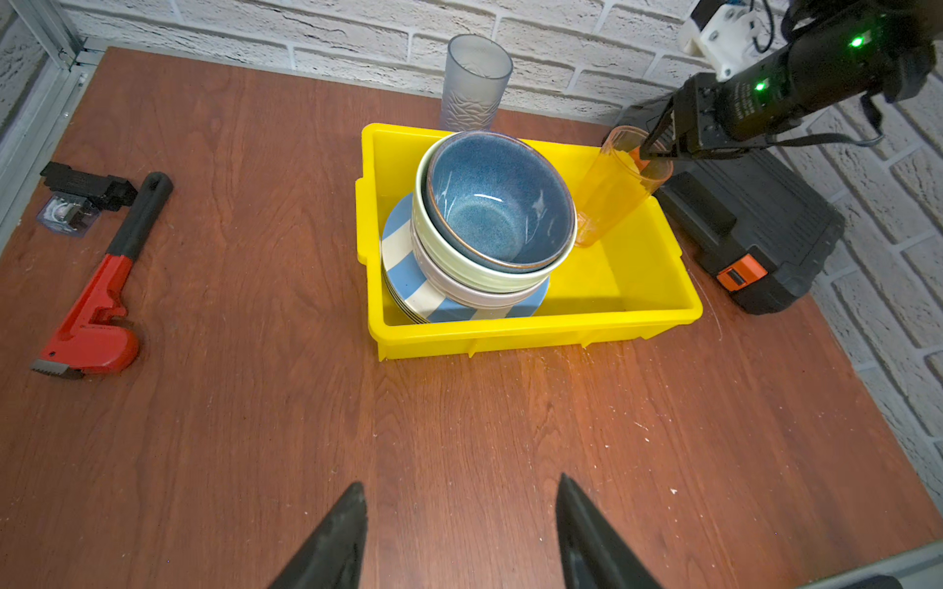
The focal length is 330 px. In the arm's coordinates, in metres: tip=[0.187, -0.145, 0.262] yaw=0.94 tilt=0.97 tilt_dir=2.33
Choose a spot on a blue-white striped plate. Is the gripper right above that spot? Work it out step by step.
Blue-white striped plate: at (408, 275)
Spot straight below the gripper: (392, 492)
Offset right in the image: about -0.005 m (as if seen from straight overhead; perspective puts the point's pixel right of the landing spot)
Offset up in the image: about 0.191 m
Image right, in the arm's axes = (cos(yaw), sin(yaw)) = (cos(0.94), sin(0.94)) = (0.590, 0.808)
Image up, in the arm's axes = (-sin(yaw), cos(yaw)) = (-0.808, 0.590)
Move = offset right * image right + offset up * image up = -0.005 * (0.590, 0.808) + 0.191 * (-0.808, 0.590) = (-0.157, 0.109) m
New position = tip + move = (0.187, -0.145) + (-0.157, 0.109) = (0.030, -0.036) m
Length of the move = sqrt((-0.157)^2 + 0.109^2) = 0.191 m
Lined up (within 0.02 m)? 0.191 >= 0.02, so no
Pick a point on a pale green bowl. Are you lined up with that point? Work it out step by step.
Pale green bowl: at (459, 260)
Spot straight below the gripper: (392, 492)
Offset right in the image: about 0.030 m
Offset up in the image: about 0.157 m
Image right, in the arm's axes = (cos(yaw), sin(yaw)) = (cos(0.94), sin(0.94)) = (0.590, 0.808)
Image up, in the arm's axes = (-sin(yaw), cos(yaw)) = (-0.808, 0.590)
Move = offset right * image right + offset up * image up = 0.030 * (0.590, 0.808) + 0.157 * (-0.808, 0.590) = (-0.109, 0.117) m
New position = tip + move = (0.187, -0.145) + (-0.109, 0.117) = (0.078, -0.028) m
Length of the move = sqrt((-0.109)^2 + 0.117^2) = 0.160 m
Lined up (within 0.02 m)? 0.160 >= 0.02, so no
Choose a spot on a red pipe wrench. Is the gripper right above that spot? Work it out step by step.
Red pipe wrench: at (102, 306)
Spot straight below the gripper: (392, 492)
Offset right in the image: about -0.275 m
Offset up in the image: about 0.145 m
Image right, in the arm's axes = (cos(yaw), sin(yaw)) = (cos(0.94), sin(0.94)) = (0.590, 0.808)
Image up, in the arm's axes = (-sin(yaw), cos(yaw)) = (-0.808, 0.590)
Move = offset right * image right + offset up * image up = -0.275 * (0.590, 0.808) + 0.145 * (-0.808, 0.590) = (-0.279, -0.137) m
New position = tip + move = (0.187, -0.145) + (-0.279, -0.137) = (-0.092, -0.282) m
Length of the move = sqrt((-0.279)^2 + (-0.137)^2) = 0.311 m
Lined up (within 0.02 m)? 0.311 >= 0.02, so no
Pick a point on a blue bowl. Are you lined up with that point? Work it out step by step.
Blue bowl: at (495, 204)
Spot straight below the gripper: (392, 492)
Offset right in the image: about 0.080 m
Offset up in the image: about 0.260 m
Image right, in the arm's axes = (cos(yaw), sin(yaw)) = (cos(0.94), sin(0.94)) = (0.590, 0.808)
Image up, in the arm's axes = (-sin(yaw), cos(yaw)) = (-0.808, 0.590)
Move = offset right * image right + offset up * image up = 0.080 * (0.590, 0.808) + 0.260 * (-0.808, 0.590) = (-0.163, 0.218) m
New position = tip + move = (0.187, -0.145) + (-0.163, 0.218) = (0.024, 0.073) m
Length of the move = sqrt((-0.163)^2 + 0.218^2) = 0.272 m
Lined up (within 0.02 m)? 0.272 >= 0.02, so no
